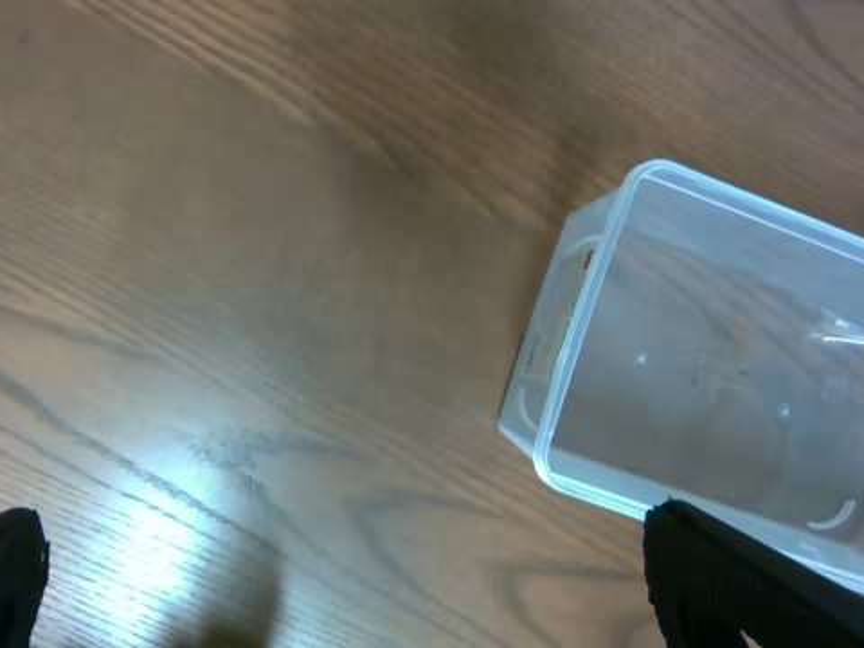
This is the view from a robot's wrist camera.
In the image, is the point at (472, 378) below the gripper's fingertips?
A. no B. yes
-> A
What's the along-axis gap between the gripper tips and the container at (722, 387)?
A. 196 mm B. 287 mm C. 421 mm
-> B
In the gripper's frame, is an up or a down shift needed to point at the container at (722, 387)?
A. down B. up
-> A
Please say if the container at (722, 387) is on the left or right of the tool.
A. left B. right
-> B
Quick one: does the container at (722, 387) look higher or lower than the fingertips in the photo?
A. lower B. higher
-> B
